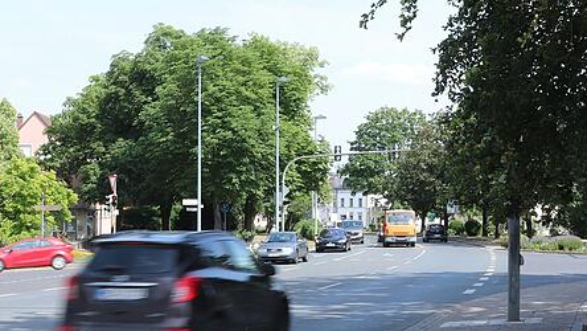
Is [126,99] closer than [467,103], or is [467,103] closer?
[467,103]

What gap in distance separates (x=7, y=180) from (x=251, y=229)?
23898 mm

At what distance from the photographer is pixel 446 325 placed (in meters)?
16.6

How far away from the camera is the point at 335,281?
30026mm

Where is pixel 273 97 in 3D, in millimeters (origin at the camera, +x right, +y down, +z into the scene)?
(-1344, -4518, 65203)

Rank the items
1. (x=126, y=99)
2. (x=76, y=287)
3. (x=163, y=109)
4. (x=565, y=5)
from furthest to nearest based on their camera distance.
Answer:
(x=126, y=99)
(x=163, y=109)
(x=76, y=287)
(x=565, y=5)

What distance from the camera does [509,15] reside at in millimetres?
9773

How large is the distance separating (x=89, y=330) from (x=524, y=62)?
566cm

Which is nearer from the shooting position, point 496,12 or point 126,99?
point 496,12

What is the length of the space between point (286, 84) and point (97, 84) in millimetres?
18929

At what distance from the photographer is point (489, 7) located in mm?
10055

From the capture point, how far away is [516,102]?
1047 centimetres

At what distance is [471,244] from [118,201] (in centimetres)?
2678

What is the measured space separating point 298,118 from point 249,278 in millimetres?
57512

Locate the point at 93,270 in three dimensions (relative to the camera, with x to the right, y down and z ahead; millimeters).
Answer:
(-2281, 1199, 11471)

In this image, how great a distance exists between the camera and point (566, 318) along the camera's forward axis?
17133mm

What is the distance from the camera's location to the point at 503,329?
1566 cm

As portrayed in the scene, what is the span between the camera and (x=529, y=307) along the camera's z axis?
19.6m

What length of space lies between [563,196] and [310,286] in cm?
1612

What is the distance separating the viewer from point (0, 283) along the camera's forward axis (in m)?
32.0

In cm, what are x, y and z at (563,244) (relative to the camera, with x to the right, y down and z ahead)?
(1560, 456, 5579)

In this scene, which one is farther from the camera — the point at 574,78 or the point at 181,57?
the point at 181,57

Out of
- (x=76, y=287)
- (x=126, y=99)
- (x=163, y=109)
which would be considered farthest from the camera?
(x=126, y=99)
